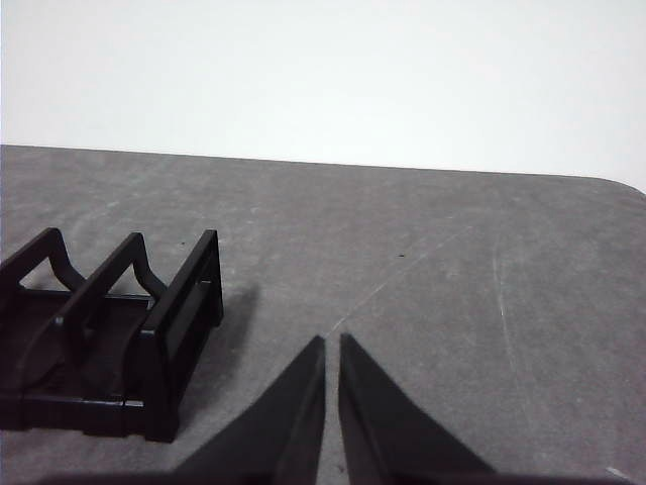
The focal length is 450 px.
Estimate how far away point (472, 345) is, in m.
0.346
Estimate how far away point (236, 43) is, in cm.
65.7
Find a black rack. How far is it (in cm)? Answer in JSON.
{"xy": [102, 383], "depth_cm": 26.1}
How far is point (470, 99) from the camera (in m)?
0.678
